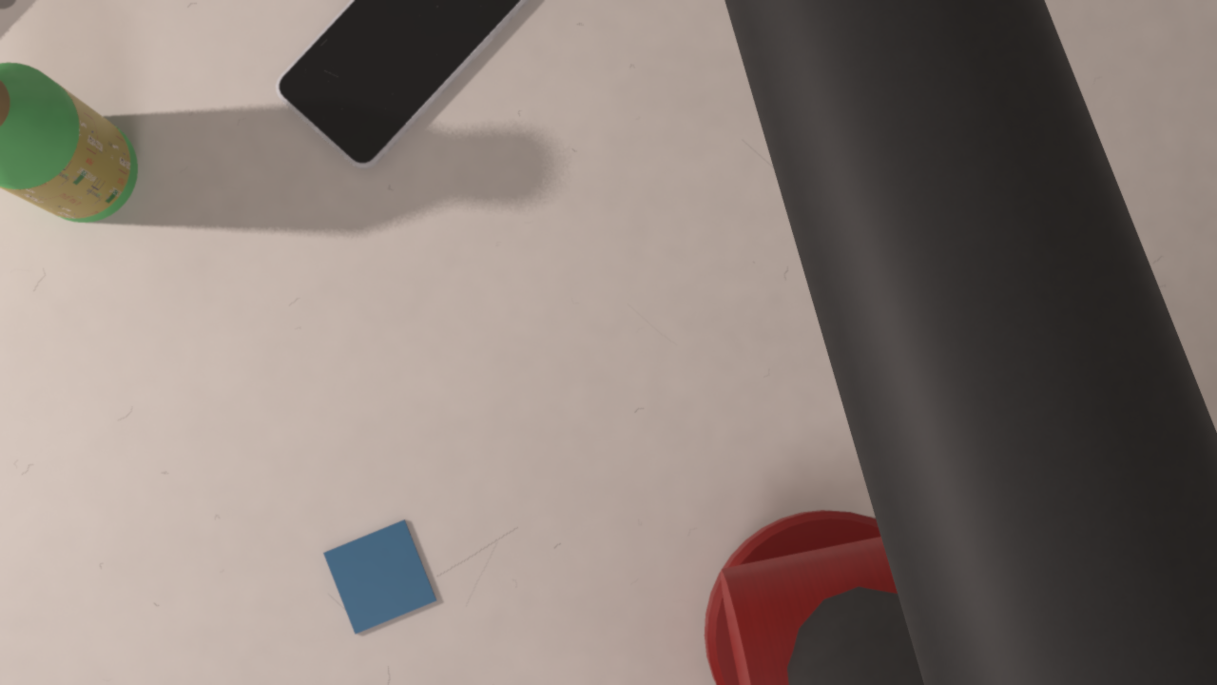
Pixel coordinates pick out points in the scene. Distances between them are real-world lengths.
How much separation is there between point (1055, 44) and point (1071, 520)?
126 millimetres

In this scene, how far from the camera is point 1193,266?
92.3 centimetres

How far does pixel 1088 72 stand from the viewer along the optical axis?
932 mm

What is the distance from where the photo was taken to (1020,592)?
334 mm

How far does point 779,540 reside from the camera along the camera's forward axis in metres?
0.88

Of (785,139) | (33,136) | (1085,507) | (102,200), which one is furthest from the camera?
(102,200)

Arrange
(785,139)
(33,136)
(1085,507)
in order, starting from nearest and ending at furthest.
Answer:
(1085,507) < (785,139) < (33,136)

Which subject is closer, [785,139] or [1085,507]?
[1085,507]

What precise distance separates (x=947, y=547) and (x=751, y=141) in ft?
1.97

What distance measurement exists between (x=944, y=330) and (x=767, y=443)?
55.9 centimetres

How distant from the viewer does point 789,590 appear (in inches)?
30.45

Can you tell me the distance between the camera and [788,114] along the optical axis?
40.4 cm

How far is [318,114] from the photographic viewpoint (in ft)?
3.02

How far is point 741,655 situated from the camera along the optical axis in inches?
30.85

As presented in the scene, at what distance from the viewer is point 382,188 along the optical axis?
92.7 cm

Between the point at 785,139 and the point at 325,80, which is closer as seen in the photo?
the point at 785,139

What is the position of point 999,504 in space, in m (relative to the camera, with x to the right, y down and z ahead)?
(0.077, 0.032, 0.342)

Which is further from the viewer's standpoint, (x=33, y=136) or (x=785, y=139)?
(x=33, y=136)

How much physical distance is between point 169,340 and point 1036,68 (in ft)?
2.06

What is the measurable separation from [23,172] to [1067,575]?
23.84 inches

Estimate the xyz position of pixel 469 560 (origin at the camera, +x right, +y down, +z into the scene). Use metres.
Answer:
(-0.073, 0.115, 0.910)

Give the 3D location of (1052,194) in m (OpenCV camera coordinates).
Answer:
(0.095, -0.032, 0.369)

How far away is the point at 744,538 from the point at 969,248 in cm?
56.2
